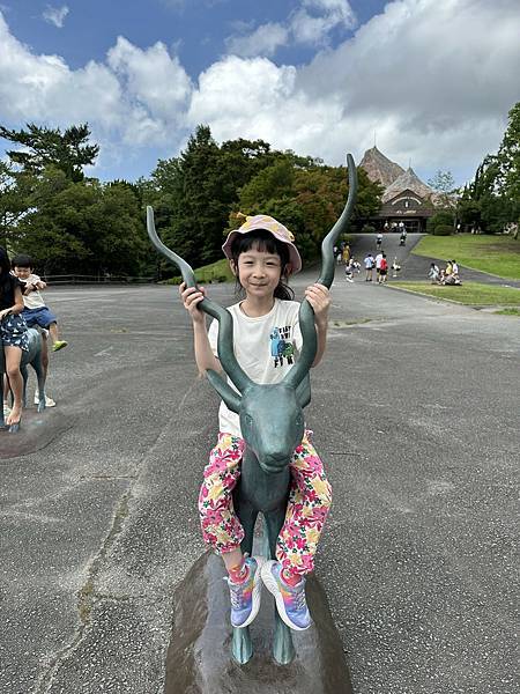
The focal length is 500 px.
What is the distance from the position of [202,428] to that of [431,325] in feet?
27.5

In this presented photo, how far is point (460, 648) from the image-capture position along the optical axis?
2.27m

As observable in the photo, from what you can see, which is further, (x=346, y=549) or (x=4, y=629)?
(x=346, y=549)

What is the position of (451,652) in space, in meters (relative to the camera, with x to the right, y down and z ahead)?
(0.86, 1.37, 2.24)

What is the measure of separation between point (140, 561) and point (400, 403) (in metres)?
3.96

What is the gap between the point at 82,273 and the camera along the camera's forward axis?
116 feet

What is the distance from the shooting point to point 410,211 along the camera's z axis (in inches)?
2645

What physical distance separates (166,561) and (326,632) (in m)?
1.09

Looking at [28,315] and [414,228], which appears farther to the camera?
[414,228]

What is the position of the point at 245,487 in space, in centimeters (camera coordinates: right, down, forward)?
(-5, 50, 179)

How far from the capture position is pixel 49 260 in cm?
3228

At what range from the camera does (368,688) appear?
2047 millimetres

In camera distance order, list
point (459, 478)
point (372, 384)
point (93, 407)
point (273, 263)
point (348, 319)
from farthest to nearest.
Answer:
point (348, 319) → point (372, 384) → point (93, 407) → point (459, 478) → point (273, 263)

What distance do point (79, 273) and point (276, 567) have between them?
36077 mm

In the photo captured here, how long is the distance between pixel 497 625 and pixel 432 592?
1.08 ft

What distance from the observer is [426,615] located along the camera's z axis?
2471 mm

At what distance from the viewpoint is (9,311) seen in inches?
175

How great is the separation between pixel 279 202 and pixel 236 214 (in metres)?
31.2

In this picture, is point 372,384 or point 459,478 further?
point 372,384

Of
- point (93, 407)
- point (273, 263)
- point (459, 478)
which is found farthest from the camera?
point (93, 407)

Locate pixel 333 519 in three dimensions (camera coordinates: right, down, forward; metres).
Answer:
(0.49, 1.15, 3.34)

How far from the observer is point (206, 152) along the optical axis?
46.1 m

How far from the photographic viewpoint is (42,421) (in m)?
4.89
